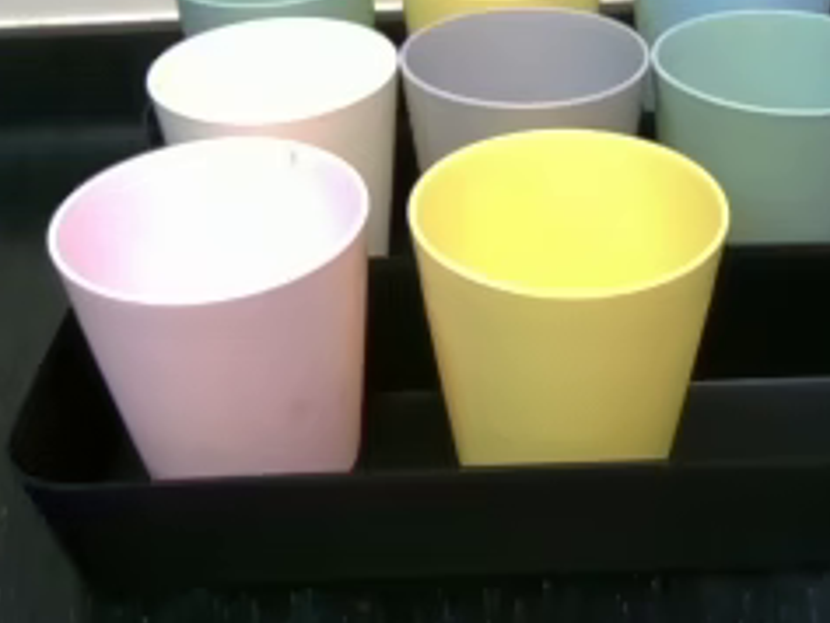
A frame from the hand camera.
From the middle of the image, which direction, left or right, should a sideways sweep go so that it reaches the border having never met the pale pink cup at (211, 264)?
right
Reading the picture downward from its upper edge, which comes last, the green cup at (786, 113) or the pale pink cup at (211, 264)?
the pale pink cup
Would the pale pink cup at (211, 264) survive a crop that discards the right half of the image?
yes
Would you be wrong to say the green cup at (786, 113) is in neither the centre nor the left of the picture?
no
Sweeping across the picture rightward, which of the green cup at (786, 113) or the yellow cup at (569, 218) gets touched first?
the yellow cup
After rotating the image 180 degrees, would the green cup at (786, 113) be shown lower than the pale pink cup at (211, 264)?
yes
